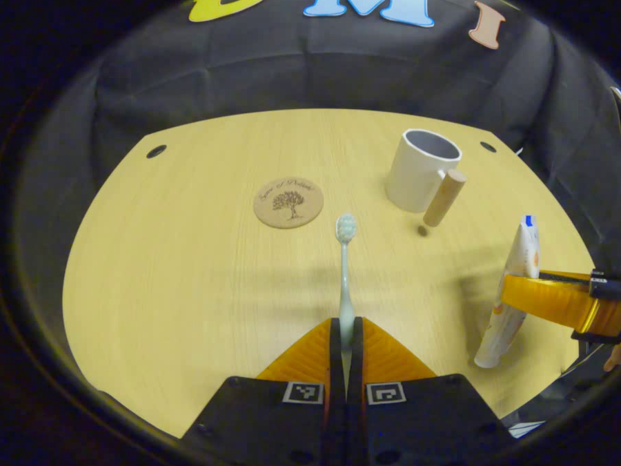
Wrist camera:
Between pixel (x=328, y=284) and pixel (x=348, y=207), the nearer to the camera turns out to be pixel (x=328, y=284).
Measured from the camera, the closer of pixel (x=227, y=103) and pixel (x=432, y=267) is pixel (x=432, y=267).
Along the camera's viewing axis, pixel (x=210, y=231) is 28cm out.
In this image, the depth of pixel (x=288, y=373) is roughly 8cm.
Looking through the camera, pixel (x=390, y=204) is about 30cm away.
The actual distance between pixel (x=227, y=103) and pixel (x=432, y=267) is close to 79cm.
